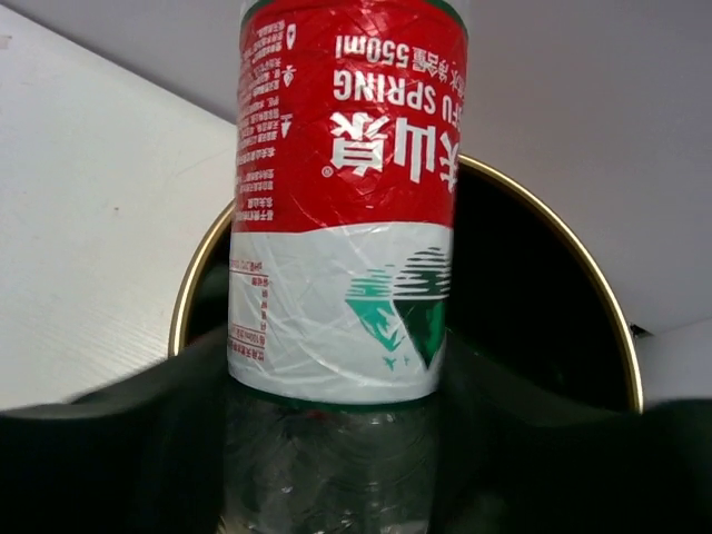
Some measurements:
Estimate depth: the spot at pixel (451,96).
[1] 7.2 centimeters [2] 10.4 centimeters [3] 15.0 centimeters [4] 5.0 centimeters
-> [2]
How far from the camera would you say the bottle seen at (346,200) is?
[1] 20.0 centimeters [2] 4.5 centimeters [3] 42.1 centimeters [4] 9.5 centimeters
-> [4]
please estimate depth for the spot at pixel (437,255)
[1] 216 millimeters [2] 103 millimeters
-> [2]
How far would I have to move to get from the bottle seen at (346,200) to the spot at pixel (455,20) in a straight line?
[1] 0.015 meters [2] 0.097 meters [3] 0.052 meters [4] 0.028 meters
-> [3]
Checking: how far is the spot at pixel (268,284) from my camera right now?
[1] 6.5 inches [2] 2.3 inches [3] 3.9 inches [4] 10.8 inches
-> [3]
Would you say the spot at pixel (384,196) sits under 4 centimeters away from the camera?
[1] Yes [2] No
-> [2]
